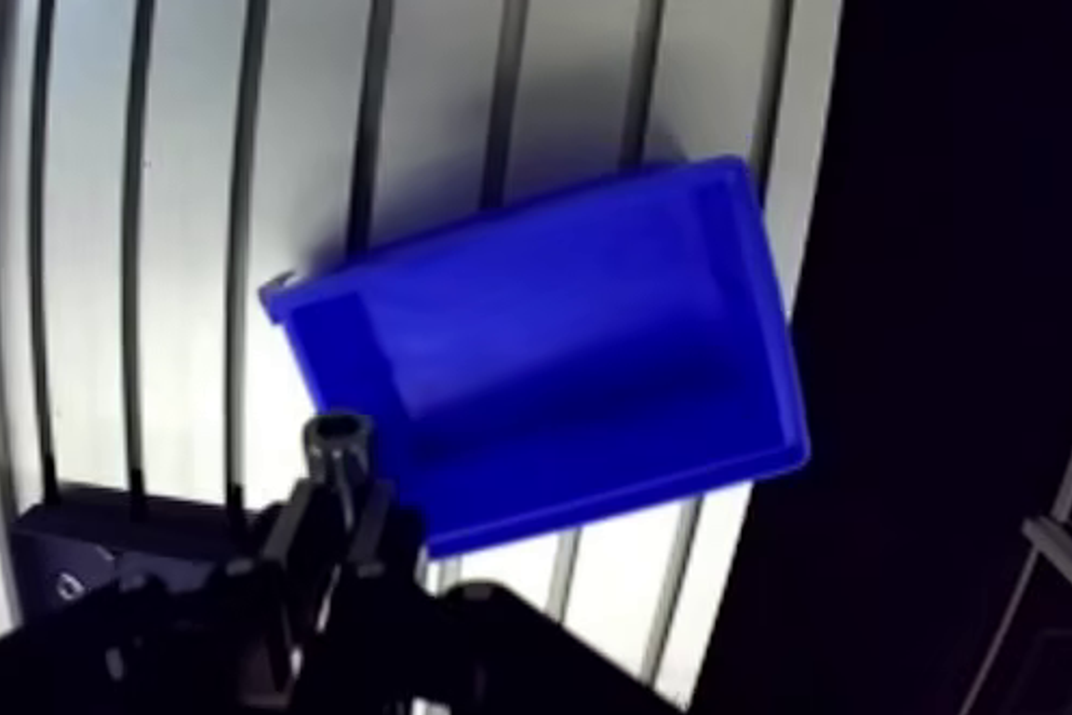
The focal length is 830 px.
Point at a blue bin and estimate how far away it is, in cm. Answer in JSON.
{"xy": [552, 340], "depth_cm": 32.6}
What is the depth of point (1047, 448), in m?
1.349
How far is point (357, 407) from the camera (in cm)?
31.7
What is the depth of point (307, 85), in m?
0.294
